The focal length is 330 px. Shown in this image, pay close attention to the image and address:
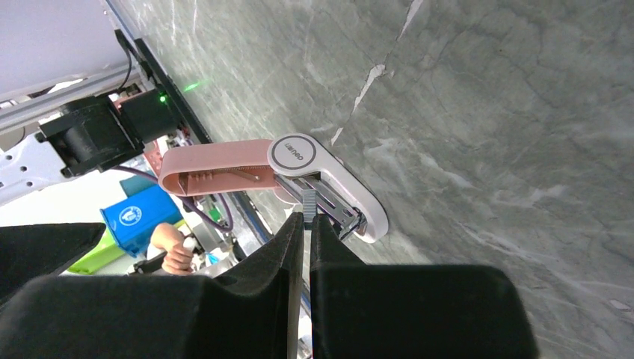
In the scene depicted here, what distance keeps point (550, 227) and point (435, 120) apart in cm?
3.9

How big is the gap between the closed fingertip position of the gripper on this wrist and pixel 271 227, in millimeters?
243

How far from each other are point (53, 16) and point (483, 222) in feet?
2.433

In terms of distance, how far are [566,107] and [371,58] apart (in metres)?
0.054

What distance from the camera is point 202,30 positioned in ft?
0.716

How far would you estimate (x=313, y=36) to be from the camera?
4.63 inches

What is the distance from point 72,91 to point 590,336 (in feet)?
2.906

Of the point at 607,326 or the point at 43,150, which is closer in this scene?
the point at 607,326

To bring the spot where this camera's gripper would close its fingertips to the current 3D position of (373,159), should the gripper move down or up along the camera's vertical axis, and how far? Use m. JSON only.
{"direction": "up", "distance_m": 0.026}

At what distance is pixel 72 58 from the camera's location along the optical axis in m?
0.636

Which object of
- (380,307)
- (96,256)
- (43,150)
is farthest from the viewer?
(96,256)

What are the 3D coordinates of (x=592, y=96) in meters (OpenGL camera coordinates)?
(0.049, 0.015, -0.058)

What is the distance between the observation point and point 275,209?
1.024 feet

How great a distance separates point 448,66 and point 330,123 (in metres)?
0.068

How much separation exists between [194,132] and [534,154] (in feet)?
1.359

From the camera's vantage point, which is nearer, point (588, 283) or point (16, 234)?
point (588, 283)

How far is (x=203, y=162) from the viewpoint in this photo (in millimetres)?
154

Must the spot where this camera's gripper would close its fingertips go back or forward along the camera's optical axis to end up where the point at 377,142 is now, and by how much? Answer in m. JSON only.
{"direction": "back", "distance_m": 0.029}

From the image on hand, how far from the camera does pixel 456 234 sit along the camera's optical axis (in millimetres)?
109

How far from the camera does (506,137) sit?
76 millimetres

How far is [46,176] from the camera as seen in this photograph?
0.378 meters

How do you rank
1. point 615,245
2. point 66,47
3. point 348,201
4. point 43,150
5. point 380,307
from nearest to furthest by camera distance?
point 380,307 → point 615,245 → point 348,201 → point 43,150 → point 66,47

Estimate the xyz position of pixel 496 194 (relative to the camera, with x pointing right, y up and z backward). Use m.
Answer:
(0.047, -0.005, -0.087)

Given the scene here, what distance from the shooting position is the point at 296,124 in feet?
0.560

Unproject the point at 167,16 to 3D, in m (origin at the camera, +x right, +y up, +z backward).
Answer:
(-0.132, 0.137, -0.275)

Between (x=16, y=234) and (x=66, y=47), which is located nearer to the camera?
(x=16, y=234)

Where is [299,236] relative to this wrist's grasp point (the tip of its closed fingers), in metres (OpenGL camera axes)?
(-0.002, -0.001, 0.038)
